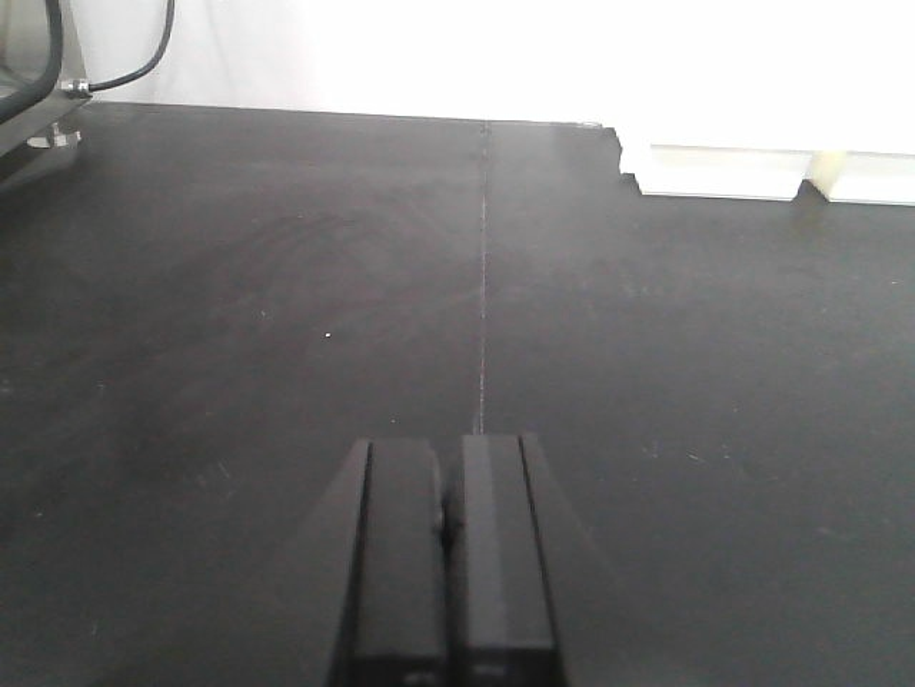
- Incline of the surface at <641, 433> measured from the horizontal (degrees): 0
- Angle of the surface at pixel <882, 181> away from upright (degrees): 9
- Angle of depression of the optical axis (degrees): 35
